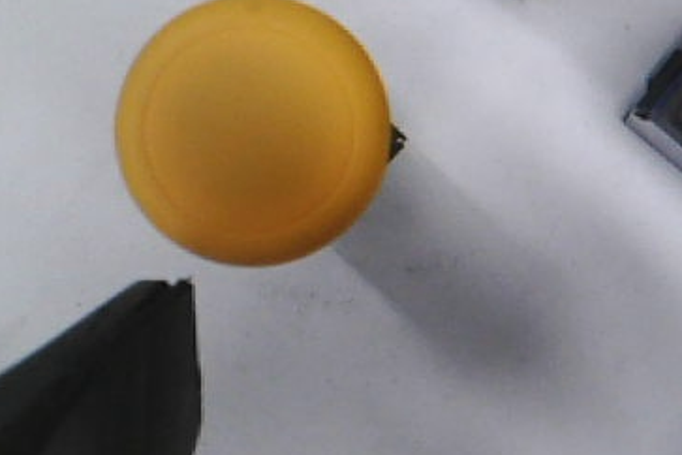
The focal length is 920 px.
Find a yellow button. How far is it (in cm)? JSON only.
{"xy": [252, 109], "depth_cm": 13.0}
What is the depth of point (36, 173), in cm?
20.1
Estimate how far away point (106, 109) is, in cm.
20.2
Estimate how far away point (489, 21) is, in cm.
21.1
